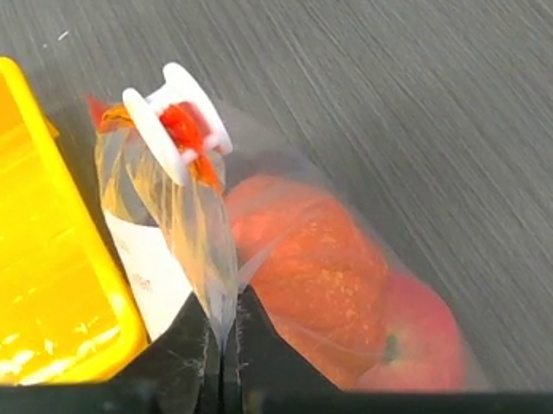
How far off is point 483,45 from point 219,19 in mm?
200

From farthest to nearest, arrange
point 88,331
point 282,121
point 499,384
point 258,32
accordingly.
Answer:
point 258,32 → point 282,121 → point 88,331 → point 499,384

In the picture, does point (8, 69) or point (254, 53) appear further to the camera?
point (254, 53)

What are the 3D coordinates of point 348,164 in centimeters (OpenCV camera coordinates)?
(4.8, -2.9, 43.2)

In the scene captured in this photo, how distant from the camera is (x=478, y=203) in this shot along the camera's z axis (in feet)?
1.336

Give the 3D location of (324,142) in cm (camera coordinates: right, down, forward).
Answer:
(3.3, -4.5, 44.1)

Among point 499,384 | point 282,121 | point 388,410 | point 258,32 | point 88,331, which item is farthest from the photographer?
point 258,32

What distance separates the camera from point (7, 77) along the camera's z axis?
43.0cm

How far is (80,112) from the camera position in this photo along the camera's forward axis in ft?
1.586

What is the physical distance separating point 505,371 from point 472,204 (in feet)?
0.347

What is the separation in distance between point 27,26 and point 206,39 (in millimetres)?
164

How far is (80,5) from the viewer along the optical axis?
0.526m

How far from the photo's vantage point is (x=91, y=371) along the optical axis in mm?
346

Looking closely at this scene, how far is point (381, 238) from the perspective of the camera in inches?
16.06

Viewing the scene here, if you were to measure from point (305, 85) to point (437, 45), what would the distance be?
98 millimetres

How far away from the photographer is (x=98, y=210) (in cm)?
44.7

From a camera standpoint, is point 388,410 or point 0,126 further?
point 0,126

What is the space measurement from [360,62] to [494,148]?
114 millimetres

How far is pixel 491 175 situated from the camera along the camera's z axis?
0.413 m

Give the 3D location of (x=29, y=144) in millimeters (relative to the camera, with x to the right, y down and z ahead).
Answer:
(-194, -49, 479)

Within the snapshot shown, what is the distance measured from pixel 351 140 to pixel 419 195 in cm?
6.1

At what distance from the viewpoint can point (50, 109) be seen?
19.27 inches
